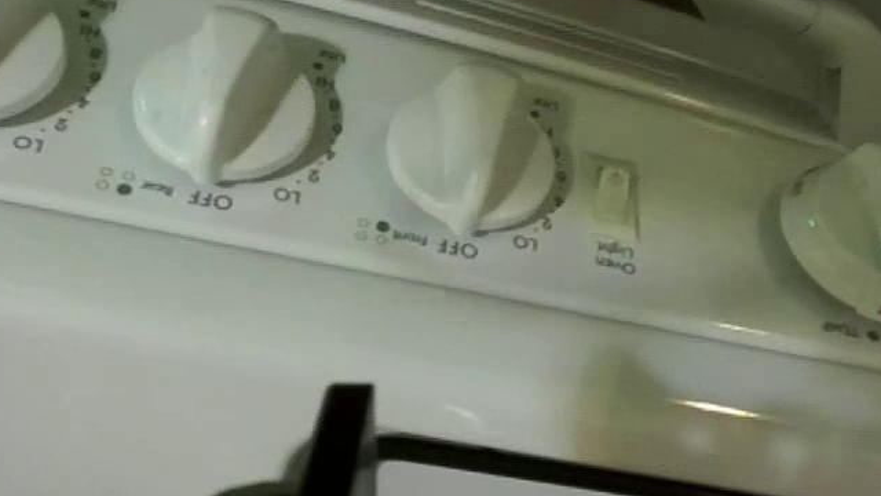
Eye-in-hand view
I need the width of the oven dial at [220, 91]. Roughly is fine. ~5 centimeters
what depth is the large knob at [869, 229] at
Roughly is fine. ~30 centimeters
how far apart the oven dial at [220, 91] and the large knob at [869, 229]
Roughly is fine. ~19 centimeters
